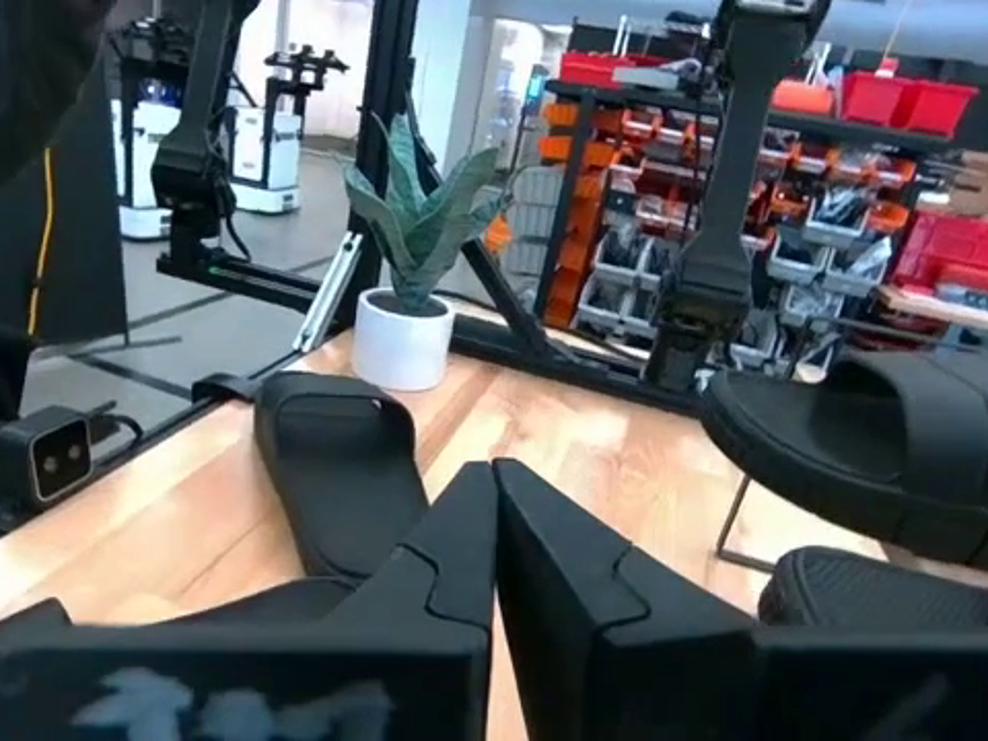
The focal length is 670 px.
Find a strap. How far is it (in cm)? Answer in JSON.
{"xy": [945, 414], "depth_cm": 21.6}
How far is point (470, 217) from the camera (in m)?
0.579
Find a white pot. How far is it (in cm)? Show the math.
Position in the image: (402, 342)
Opposite edges: (354, 333), (448, 349)
Apparent size = √((448 − 354)² + (349 − 333)²) = 95 px
Actual size ≈ 9.0 cm
Distance from the camera = focal length × actual size ÷ apparent size = 670 × 9.0 ÷ 95 = 63.5 cm
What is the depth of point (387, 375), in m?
0.626
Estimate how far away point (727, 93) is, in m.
0.648
